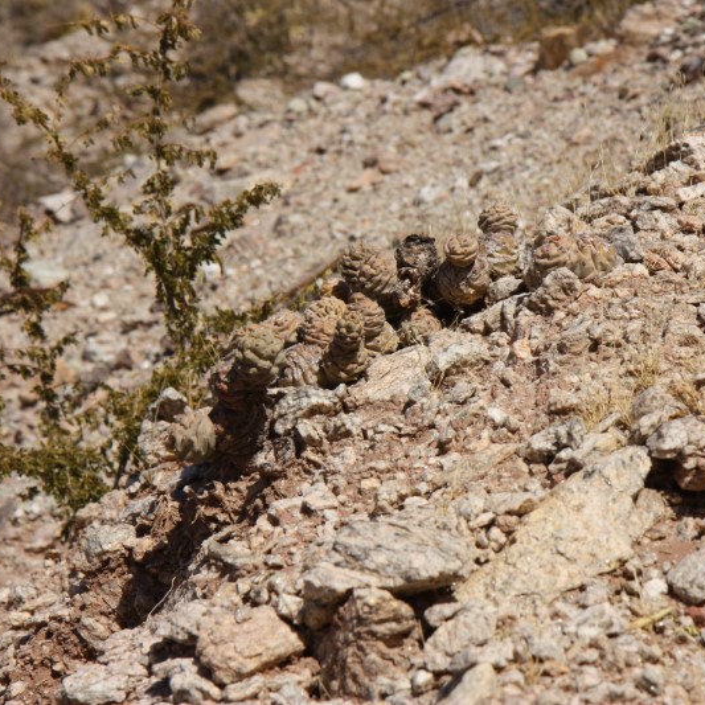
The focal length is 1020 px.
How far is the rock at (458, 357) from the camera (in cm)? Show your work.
Opposite edges: (426, 369), (488, 346)
Actual span ≈ 29.5 cm
Span in the image = √((488 - 426)² + (369 - 346)²) = 66 px
Depth = focal length · actual span / span in the image = 1020 · 29.5 / 66 = 455.9 cm
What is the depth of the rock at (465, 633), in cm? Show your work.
Opposite edges: (424, 664), (496, 609)
Actual span ≈ 28.7 cm
Span in the image = √((496 - 424)² + (664 - 609)²) = 91 px
Depth = focal length · actual span / span in the image = 1020 · 28.7 / 91 = 321.7 cm
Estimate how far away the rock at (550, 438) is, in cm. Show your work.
Opposite edges: (523, 458), (583, 424)
Actual span ≈ 26.3 cm
Span in the image = √((583 - 523)² + (458 - 424)²) = 69 px
Depth = focal length · actual span / span in the image = 1020 · 26.3 / 69 = 388.8 cm
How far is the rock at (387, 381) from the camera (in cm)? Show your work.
Opposite edges: (344, 401), (427, 372)
Actual span ≈ 39.5 cm
Span in the image = √((427 - 344)² + (401 - 372)²) = 88 px
Depth = focal length · actual span / span in the image = 1020 · 39.5 / 88 = 457.8 cm
